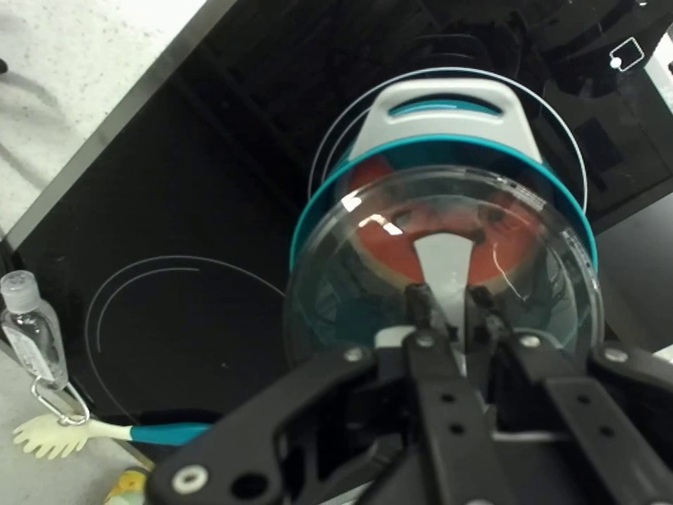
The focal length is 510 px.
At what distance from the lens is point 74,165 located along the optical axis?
298 millimetres

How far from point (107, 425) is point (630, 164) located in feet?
1.26

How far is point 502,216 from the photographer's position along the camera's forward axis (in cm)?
16.6

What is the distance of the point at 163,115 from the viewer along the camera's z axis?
0.27 meters

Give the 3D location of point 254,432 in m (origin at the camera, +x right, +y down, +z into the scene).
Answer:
(-0.015, 0.033, 0.095)

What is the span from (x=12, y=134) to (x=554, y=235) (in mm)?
294

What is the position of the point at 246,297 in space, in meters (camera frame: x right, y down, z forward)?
(-0.055, 0.027, 0.319)

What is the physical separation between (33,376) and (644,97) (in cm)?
41.4

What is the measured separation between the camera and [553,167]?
24.6 centimetres

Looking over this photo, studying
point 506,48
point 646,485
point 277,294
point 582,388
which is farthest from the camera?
point 277,294

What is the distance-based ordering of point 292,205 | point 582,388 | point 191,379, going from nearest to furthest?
point 582,388 → point 292,205 → point 191,379

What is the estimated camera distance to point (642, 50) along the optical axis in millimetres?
215

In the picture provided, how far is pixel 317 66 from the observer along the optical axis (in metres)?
0.25

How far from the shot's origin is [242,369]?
348 millimetres

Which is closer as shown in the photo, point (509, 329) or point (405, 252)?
point (509, 329)

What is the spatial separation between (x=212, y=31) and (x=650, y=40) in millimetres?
196

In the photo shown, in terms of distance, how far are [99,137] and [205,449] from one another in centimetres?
24.4

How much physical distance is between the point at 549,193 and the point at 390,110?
0.202ft

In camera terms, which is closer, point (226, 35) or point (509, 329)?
point (509, 329)

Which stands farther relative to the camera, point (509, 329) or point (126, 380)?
point (126, 380)

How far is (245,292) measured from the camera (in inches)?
12.48

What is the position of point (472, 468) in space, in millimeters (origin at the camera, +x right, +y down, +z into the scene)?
(21, 33, 77)

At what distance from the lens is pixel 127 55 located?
265 millimetres
